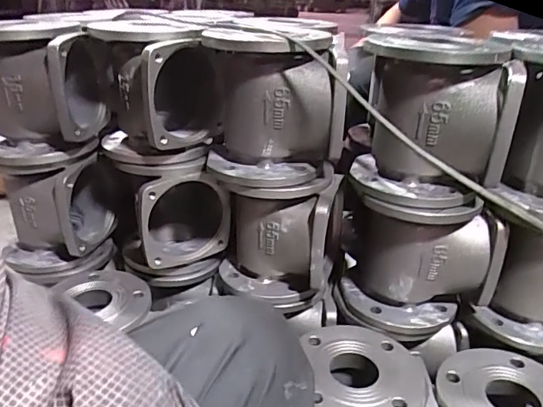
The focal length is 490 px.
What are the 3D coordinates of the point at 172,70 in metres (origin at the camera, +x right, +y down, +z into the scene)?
(-0.145, -0.195, 0.713)

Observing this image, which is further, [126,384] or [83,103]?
[83,103]

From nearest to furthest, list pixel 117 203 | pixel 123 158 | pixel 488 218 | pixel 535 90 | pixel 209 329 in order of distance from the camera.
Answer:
pixel 209 329, pixel 535 90, pixel 488 218, pixel 123 158, pixel 117 203

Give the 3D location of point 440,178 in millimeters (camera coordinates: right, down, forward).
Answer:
(221, -32, 639)

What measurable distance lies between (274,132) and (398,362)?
14.26 inches

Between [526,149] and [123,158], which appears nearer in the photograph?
[526,149]

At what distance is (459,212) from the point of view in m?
0.635

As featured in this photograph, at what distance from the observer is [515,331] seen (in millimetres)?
704

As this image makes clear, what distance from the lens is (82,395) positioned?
19.8cm

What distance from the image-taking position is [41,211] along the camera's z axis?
2.591ft

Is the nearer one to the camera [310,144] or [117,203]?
[310,144]

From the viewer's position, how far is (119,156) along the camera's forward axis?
74.0 cm

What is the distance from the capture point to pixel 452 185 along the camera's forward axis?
25.51 inches

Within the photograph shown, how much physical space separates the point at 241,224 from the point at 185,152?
5.46 inches

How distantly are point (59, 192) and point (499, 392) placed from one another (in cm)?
69.1

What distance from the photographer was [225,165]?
708mm

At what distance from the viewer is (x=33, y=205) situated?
0.786 metres

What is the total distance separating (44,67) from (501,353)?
0.747 m

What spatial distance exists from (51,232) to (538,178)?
741 mm

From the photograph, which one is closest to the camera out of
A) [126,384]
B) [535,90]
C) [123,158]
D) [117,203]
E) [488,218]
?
[126,384]

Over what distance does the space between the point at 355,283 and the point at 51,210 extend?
1.629ft

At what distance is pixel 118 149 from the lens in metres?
0.759

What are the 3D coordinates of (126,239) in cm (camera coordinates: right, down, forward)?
(-27.7, 6.9, 93.5)
